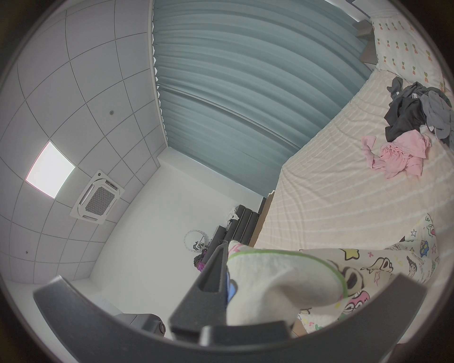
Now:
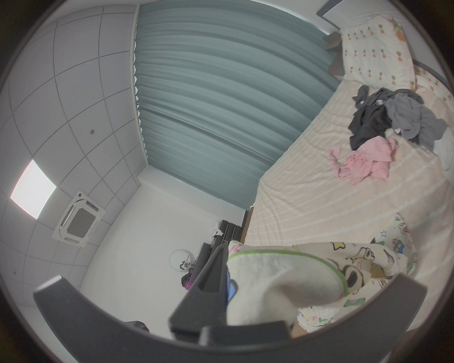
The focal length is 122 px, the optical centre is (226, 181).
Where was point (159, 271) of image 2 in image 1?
[173, 250]
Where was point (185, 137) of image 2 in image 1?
[206, 118]
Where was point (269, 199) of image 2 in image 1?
[292, 187]
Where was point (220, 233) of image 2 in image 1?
[236, 218]
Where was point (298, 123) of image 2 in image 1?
[327, 109]
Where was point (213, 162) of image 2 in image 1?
[235, 145]
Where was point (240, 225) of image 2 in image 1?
[256, 211]
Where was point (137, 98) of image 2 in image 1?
[156, 78]
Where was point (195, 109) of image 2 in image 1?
[218, 88]
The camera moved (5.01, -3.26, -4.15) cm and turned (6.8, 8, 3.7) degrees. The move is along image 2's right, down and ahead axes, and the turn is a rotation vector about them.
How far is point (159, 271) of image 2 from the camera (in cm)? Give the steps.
In image 1: (173, 250)
Lens distortion: too large to triangulate
Estimated depth ≈ 207.5 cm
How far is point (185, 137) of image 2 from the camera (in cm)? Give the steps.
In image 1: (206, 118)
Lens distortion: too large to triangulate
Estimated depth ≈ 192.4 cm
